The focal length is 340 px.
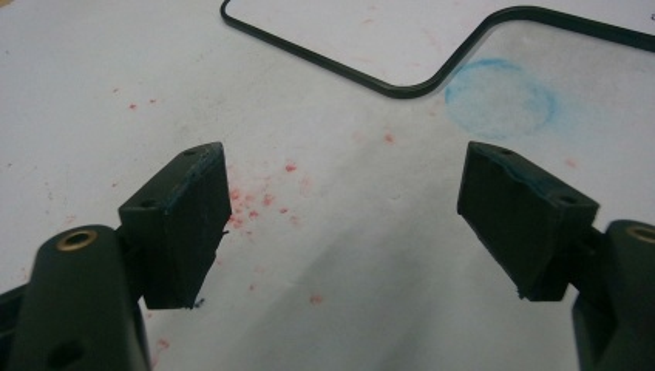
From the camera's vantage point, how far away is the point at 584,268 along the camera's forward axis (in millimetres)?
68

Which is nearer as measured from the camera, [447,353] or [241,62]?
[447,353]

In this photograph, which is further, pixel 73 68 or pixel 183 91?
pixel 73 68

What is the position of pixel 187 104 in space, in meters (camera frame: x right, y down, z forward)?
(-0.077, -0.045, 0.183)

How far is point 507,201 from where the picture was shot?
0.271ft

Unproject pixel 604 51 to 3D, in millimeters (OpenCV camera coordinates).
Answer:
(127, -61, 152)

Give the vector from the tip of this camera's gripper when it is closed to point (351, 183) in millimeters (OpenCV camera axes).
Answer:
(5, 4, 32)

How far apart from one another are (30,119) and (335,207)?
20.0 cm

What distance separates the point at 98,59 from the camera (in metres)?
0.223

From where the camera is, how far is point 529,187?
75 millimetres

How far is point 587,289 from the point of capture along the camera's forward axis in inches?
2.58

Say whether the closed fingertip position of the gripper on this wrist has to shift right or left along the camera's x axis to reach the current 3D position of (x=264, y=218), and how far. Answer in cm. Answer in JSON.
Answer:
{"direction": "left", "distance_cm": 3.1}

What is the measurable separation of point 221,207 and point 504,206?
0.079m

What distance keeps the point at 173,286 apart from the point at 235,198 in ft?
0.235

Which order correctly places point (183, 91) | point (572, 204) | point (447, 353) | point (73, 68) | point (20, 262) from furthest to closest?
point (73, 68), point (183, 91), point (20, 262), point (447, 353), point (572, 204)

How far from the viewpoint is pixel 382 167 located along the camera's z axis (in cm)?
14.1

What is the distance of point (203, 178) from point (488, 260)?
0.097m

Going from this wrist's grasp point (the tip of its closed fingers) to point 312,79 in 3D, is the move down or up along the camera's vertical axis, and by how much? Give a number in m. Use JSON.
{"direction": "up", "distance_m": 0.051}

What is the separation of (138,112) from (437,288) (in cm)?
17.9

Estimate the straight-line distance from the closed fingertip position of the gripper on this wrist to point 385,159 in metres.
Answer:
0.041

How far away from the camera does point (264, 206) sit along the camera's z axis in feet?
0.464

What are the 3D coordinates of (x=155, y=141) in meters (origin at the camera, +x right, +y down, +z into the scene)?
(-0.089, -0.023, 0.173)

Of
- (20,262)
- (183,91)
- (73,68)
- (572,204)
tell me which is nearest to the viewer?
(572,204)

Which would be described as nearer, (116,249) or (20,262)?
(116,249)

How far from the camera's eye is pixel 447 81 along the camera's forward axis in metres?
0.160

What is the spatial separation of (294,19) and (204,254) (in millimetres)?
164

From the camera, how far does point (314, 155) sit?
0.151 metres
